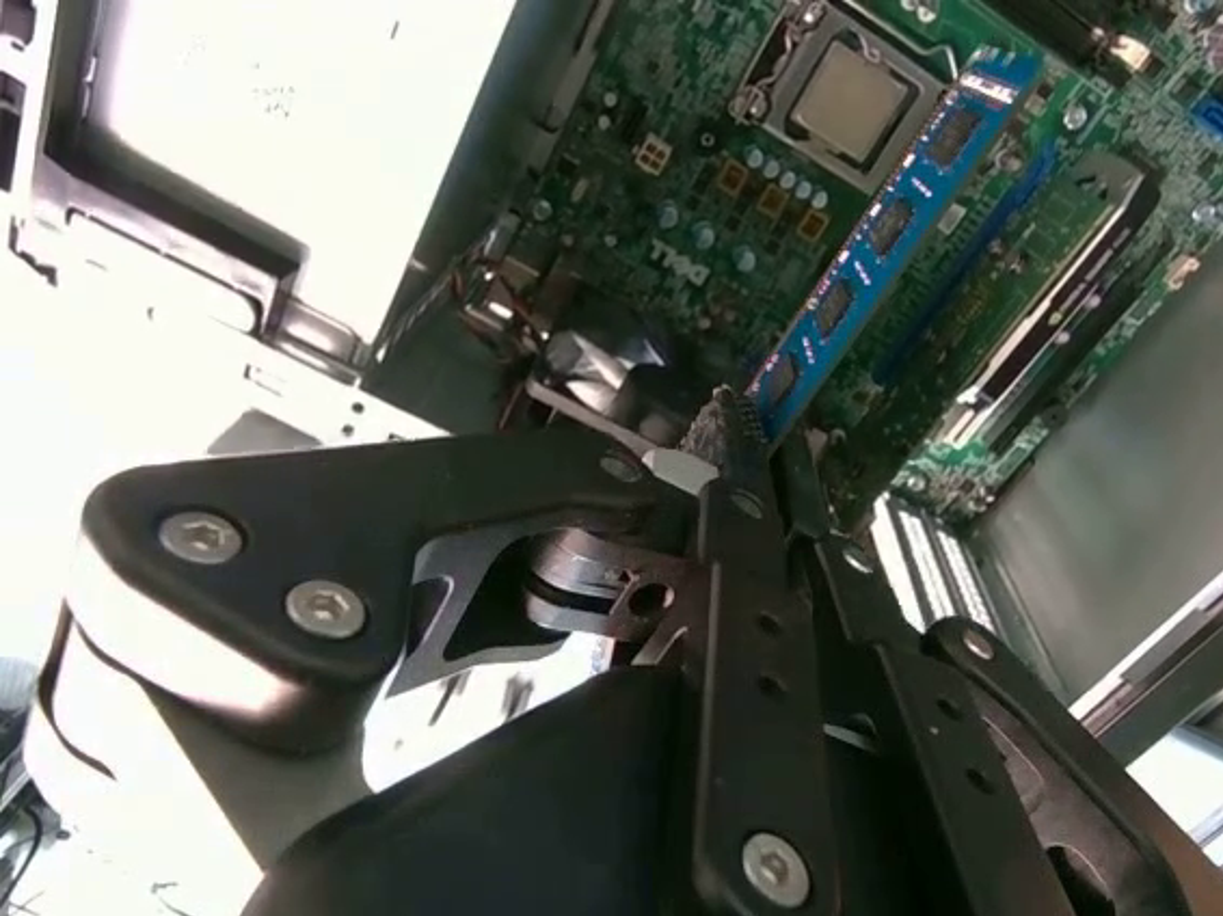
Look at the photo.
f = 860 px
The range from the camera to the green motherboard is 336 millimeters.
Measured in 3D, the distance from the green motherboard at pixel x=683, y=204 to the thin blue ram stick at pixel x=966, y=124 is 204 millimeters.
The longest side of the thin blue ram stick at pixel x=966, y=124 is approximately 75 millimeters.
